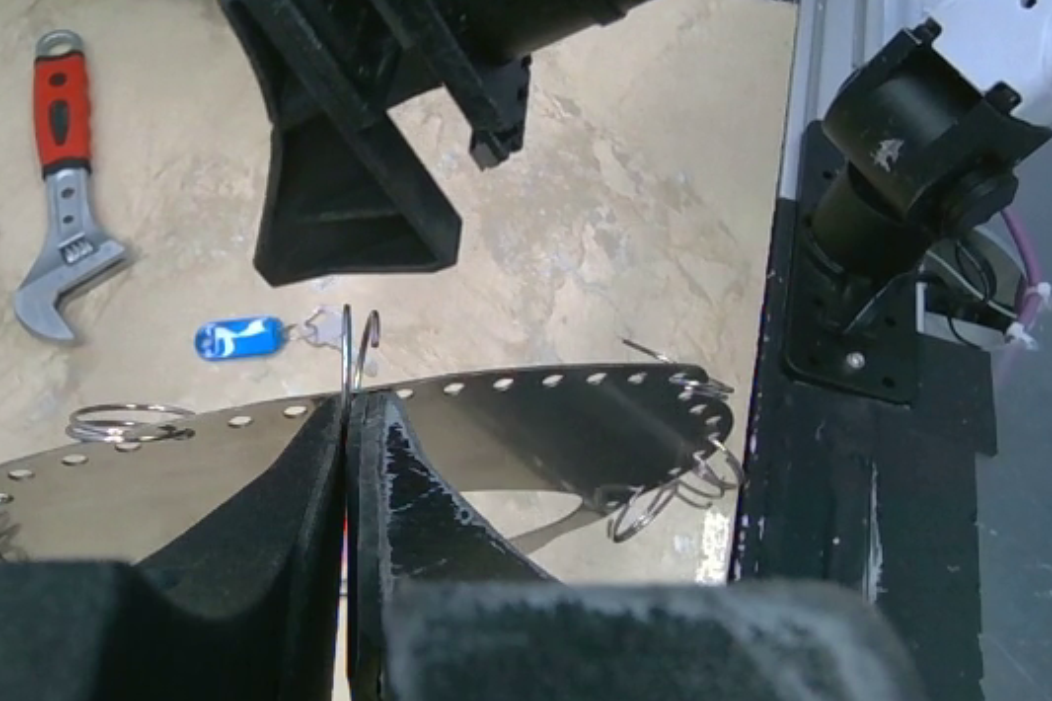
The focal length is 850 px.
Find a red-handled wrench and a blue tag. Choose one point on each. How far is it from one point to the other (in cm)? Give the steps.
Red-handled wrench: pixel (83, 253), depth ≈ 48.7 cm
Blue tag: pixel (239, 336), depth ≈ 46.9 cm
Gap across the image ≈ 10.4 cm
Depth gap = 48.7 - 46.9 = 1.8 cm
Total distance = √(gap across the image² + depth gap²) = √(10.4² + 1.8²) = 10.6 cm
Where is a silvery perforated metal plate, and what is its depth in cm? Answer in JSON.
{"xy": [583, 431], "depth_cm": 16.3}
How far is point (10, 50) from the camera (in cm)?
59.8
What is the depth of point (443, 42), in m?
0.23
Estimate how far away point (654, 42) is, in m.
0.63
